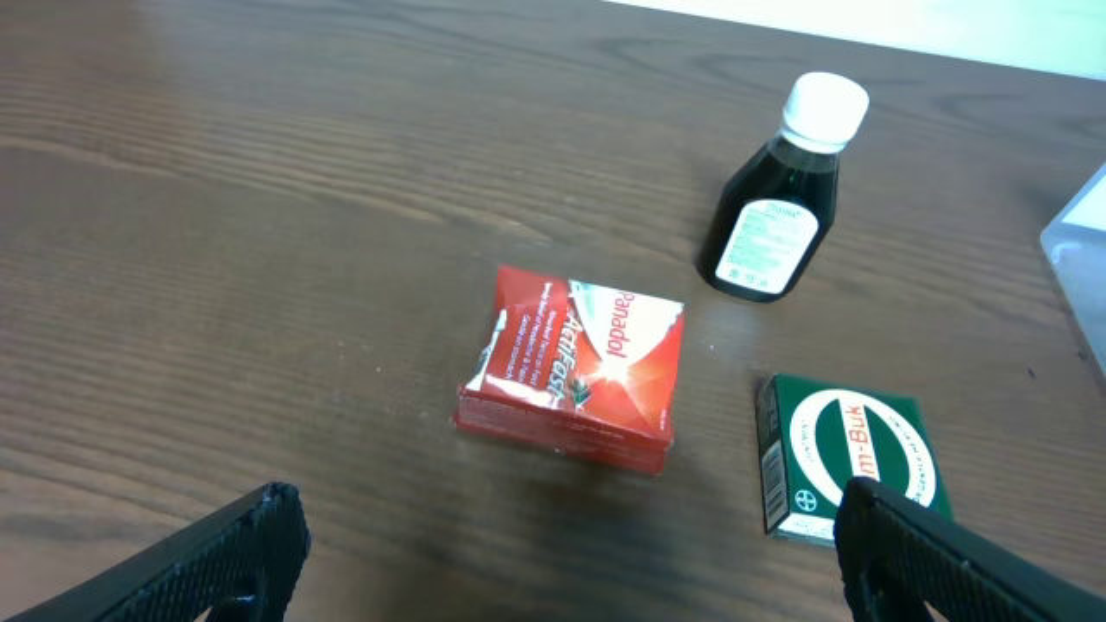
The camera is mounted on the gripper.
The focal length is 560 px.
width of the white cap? 30 mm
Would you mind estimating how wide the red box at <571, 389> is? 76 mm
